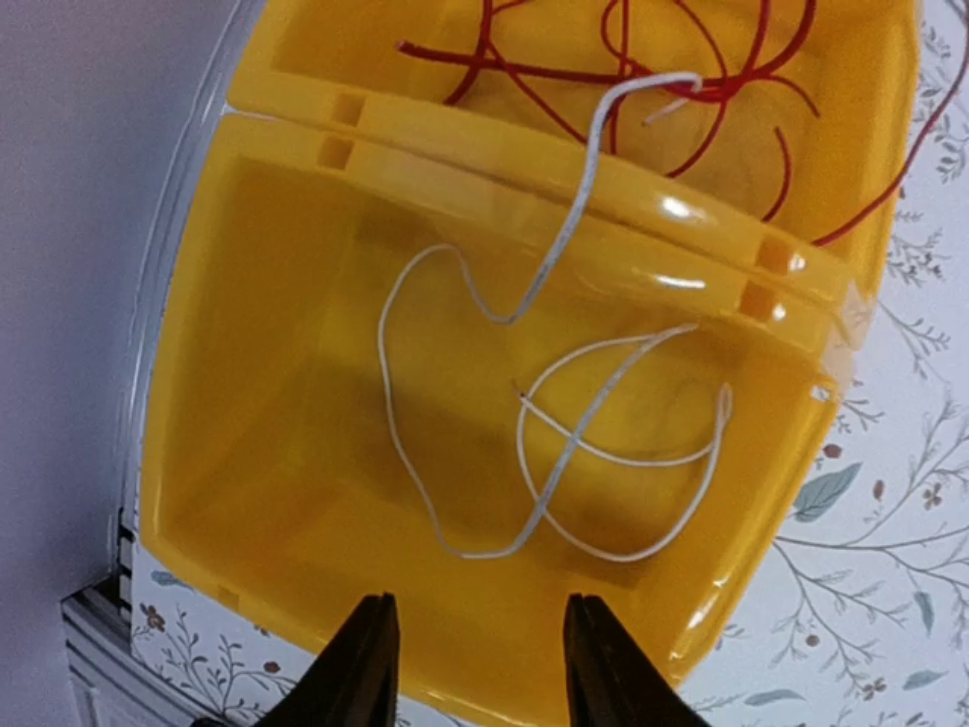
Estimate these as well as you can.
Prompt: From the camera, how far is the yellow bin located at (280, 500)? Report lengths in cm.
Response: About 16.3 cm.

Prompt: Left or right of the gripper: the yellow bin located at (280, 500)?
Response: Left.

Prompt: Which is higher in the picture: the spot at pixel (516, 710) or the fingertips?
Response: The fingertips.

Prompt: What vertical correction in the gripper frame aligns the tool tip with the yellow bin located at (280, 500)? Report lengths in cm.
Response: 2.7 cm down.

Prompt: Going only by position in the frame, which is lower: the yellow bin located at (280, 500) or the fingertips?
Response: The fingertips.

